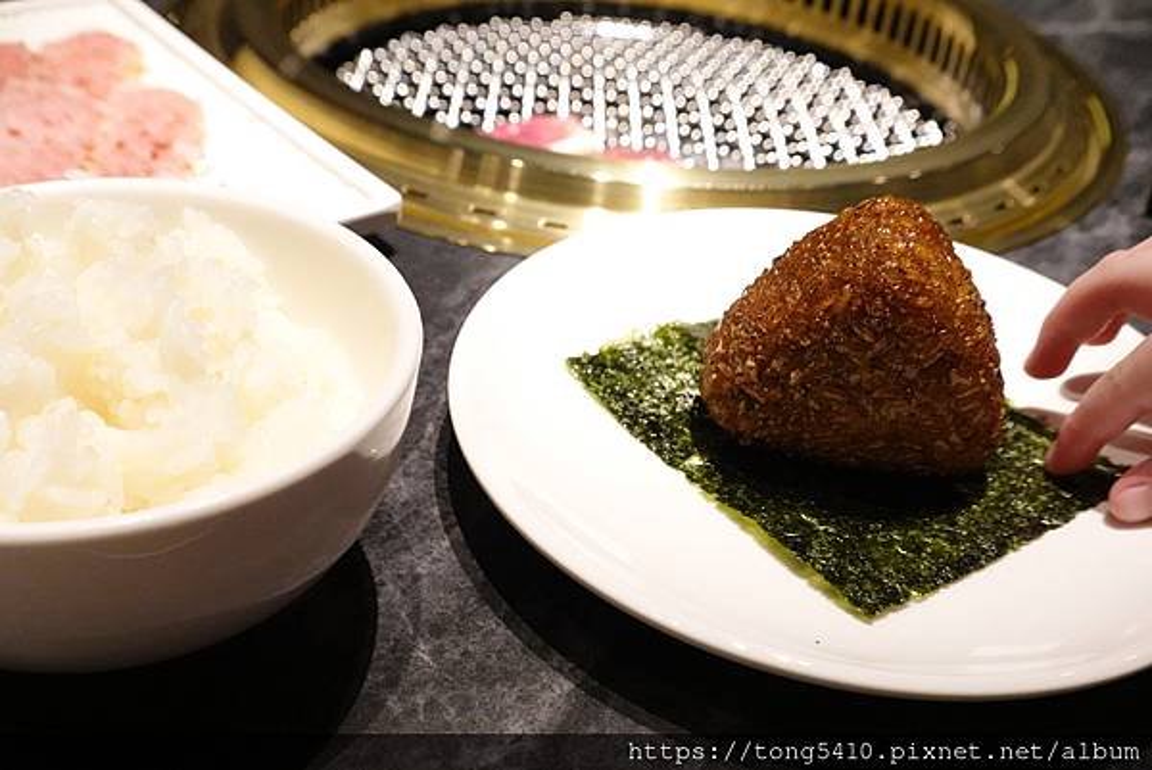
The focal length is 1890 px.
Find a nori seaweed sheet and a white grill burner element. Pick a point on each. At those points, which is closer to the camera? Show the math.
Nori seaweed sheet: pixel (838, 504), depth ≈ 48.6 cm
White grill burner element: pixel (648, 89), depth ≈ 74.4 cm
Depths: 48.6 < 74.4
Answer: nori seaweed sheet
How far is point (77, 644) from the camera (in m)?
0.392
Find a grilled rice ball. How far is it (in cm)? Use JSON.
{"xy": [863, 350], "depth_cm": 48.5}
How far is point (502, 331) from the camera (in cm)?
51.1
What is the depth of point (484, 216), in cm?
60.4
